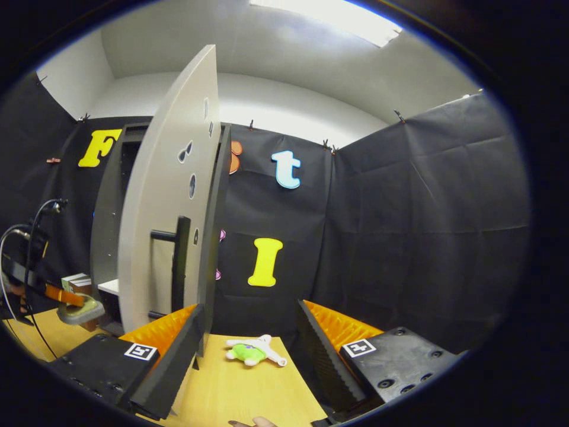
Where along the depth axis is the small green-and-white plush toy at column 252, row 350, counting from the camera? I need it in cm. 52.9 centimeters
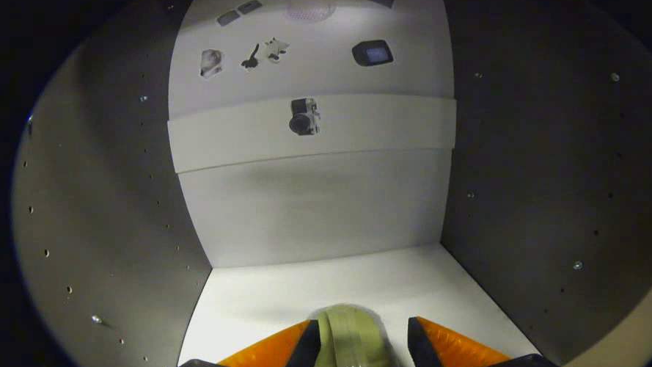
Where along the depth axis is pixel column 231, row 241, counting from the camera? I need it in cm. 29.1 centimeters
